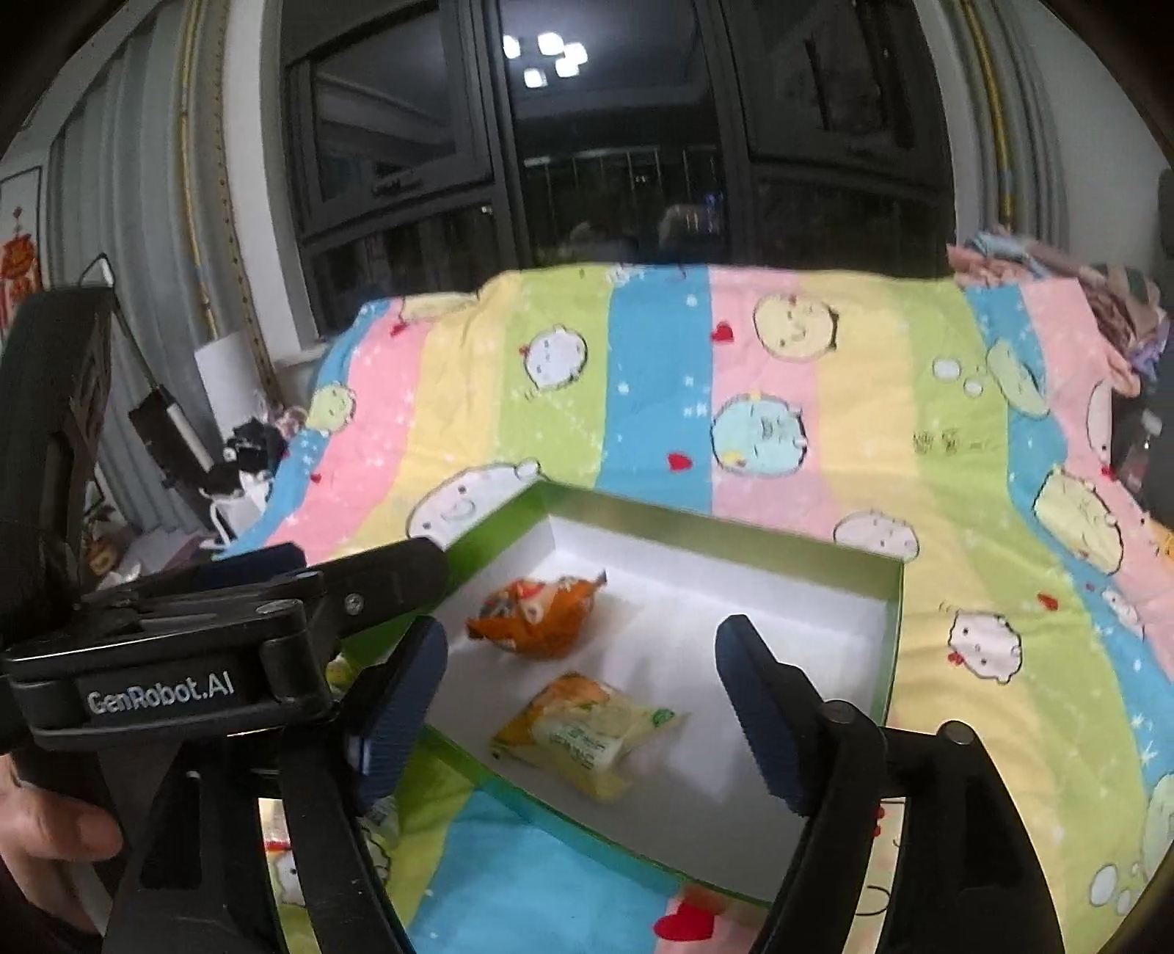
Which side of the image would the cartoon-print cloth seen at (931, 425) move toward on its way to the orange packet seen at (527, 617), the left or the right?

Left

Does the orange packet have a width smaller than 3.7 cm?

Nope

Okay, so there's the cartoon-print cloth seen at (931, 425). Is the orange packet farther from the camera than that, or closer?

Closer

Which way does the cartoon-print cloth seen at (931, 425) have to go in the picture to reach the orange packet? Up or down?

Down

